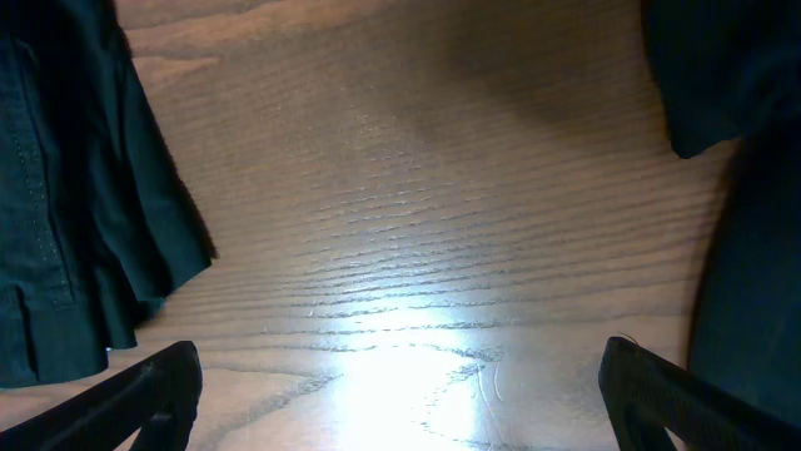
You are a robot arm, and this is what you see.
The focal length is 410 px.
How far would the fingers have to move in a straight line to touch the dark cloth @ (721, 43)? 6.8 inches
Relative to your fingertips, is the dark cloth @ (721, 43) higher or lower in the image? higher
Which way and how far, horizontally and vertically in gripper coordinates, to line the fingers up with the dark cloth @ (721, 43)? right 4.9 inches and up 2.8 inches
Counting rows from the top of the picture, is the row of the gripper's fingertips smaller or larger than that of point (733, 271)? larger
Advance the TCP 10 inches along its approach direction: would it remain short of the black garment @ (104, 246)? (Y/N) N
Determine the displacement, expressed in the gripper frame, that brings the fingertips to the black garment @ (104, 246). left 7.1 inches, down 1.7 inches and forward 5.7 inches
